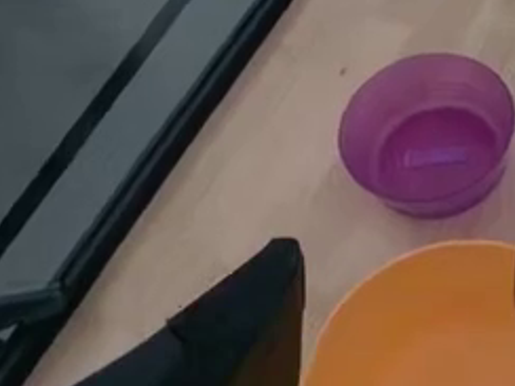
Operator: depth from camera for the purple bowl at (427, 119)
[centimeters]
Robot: approx. 50.6 cm
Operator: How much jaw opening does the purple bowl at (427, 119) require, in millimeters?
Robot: approx. 113 mm
